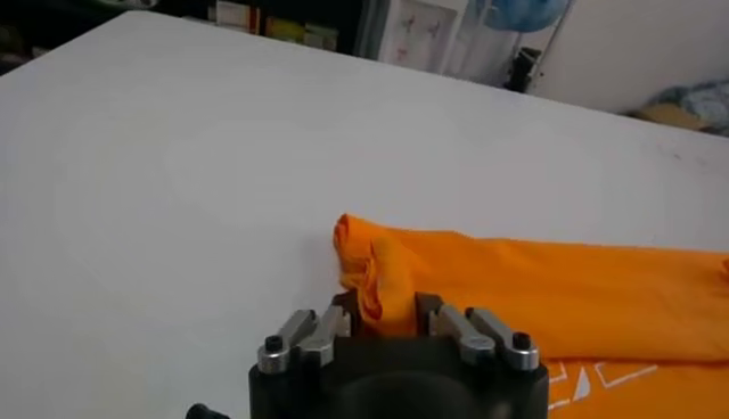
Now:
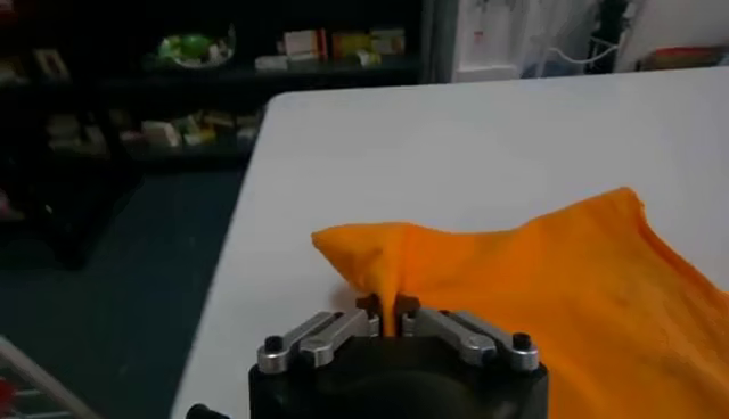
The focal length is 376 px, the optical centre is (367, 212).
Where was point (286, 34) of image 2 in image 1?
[218, 2]
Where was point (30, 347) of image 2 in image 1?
out of view
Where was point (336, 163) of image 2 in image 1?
[156, 67]
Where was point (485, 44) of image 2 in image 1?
[407, 64]
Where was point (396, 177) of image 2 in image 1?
[208, 89]
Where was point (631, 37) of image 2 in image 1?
[536, 97]
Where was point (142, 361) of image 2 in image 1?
out of view
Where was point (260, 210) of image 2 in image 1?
[40, 77]
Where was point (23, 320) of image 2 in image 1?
out of view
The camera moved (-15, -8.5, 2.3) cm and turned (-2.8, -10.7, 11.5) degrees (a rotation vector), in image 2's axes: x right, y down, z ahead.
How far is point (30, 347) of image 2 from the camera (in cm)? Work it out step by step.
Same point in image 1: out of view, so can't triangulate
Depth: about 122.2 cm
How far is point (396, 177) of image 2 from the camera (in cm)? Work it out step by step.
Same point in image 1: (208, 89)
Lens distortion: small
Corrected for the turn = (208, 89) rotated by (2.8, 10.7, -11.5) degrees = (262, 103)
Disparity in x = 262 - 396 = -134 px
Pixels from centre = 262 - 367 = -105 px
Depth = (focal length * move right - pixels from centre * move ahead) / disparity = (376 * (-15) - (-105) * 2.3) / (-134) = (-5640 - (-241.5)) / (-134) = -5398.5 / (-134) = 40.3 cm
